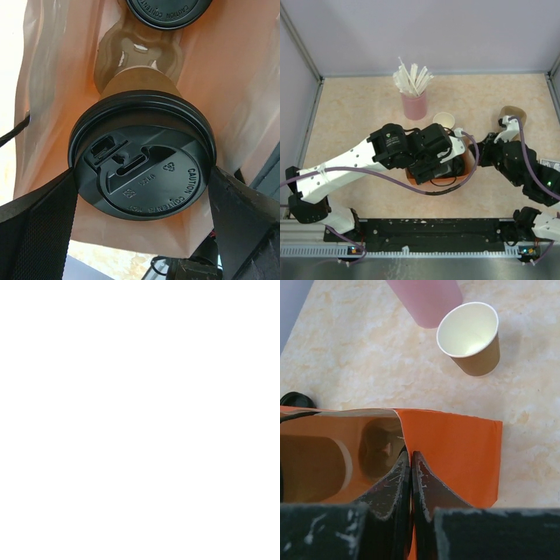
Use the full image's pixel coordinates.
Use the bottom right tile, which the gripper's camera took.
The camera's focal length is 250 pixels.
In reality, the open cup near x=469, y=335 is 8.7 cm wide.
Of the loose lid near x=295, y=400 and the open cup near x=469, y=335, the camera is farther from the loose lid.
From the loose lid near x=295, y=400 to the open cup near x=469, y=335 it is 41.0 cm.
